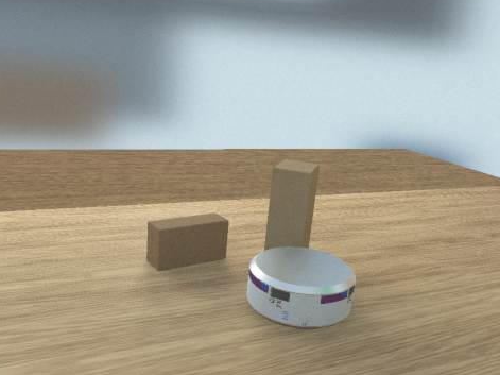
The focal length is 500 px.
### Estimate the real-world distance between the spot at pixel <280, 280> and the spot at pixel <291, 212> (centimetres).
9.3cm

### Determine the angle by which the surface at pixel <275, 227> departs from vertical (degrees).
0°

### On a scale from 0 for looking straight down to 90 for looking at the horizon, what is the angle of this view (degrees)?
75°

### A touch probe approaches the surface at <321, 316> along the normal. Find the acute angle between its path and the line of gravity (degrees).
90°

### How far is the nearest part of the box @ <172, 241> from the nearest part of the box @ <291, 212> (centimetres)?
3.9cm

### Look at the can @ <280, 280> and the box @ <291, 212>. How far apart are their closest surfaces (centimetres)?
1.0cm

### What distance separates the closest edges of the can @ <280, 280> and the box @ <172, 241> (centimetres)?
6.0cm

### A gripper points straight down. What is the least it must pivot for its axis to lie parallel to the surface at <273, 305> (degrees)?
0°

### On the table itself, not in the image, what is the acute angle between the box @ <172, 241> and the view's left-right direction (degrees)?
35°

